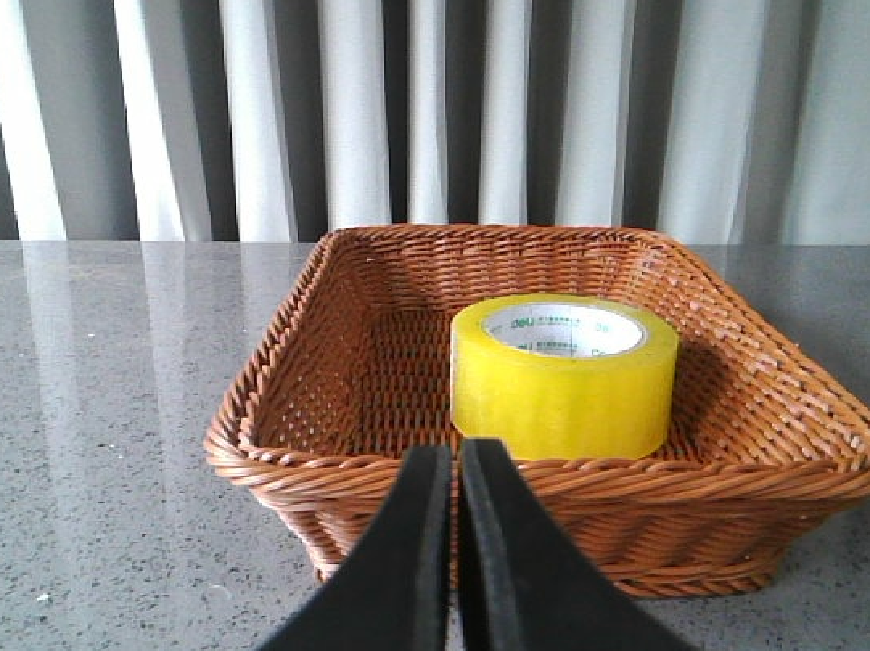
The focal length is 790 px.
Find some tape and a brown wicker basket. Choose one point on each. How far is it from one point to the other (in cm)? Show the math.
Tape: pixel (558, 375), depth ~ 34.0 cm
Brown wicker basket: pixel (774, 450), depth ~ 32.9 cm
Difference in the image plane ~ 9.3 cm
Depth difference = 34.0 - 32.9 = 1.1 cm
Distance = sqrt(difference in the image plane**2 + depth difference**2) = sqrt(9.3**2 + 1.1**2) = 9.4 cm
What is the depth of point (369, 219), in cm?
79.7
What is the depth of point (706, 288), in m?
0.45
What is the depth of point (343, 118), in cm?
76.6
